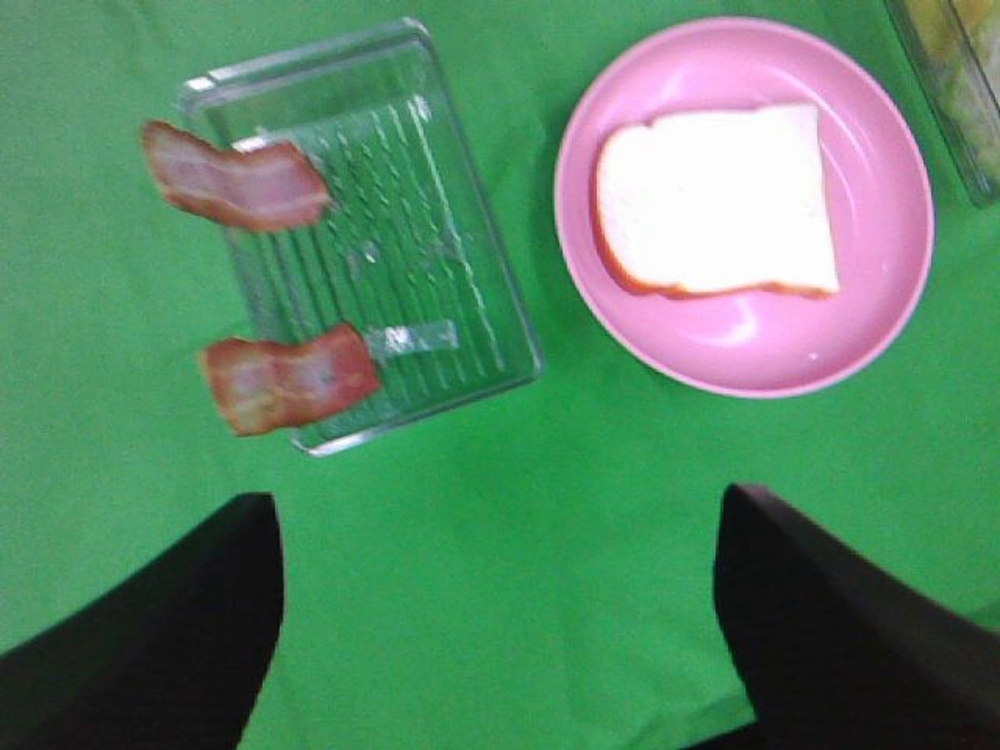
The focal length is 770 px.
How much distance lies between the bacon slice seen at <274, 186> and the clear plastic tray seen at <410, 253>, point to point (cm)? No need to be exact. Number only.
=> 9
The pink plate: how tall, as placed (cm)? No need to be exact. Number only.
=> 3
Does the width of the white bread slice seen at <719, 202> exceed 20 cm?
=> nope
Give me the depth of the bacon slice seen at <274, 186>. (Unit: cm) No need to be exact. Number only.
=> 44
